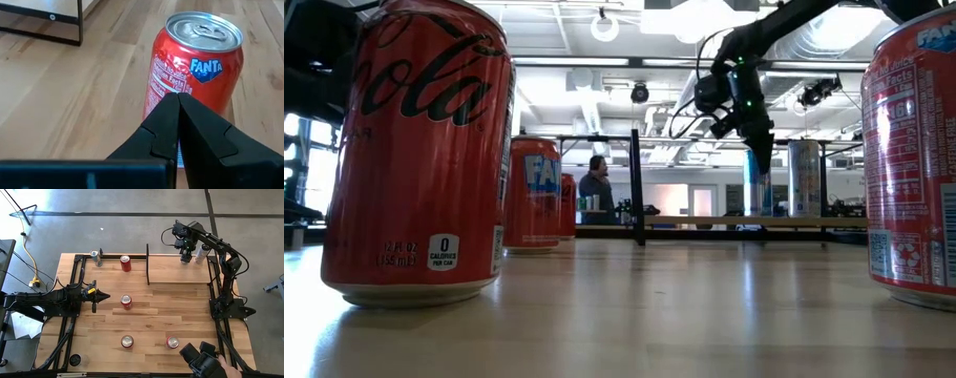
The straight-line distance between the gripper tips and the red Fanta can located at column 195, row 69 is 6.0 centimetres.
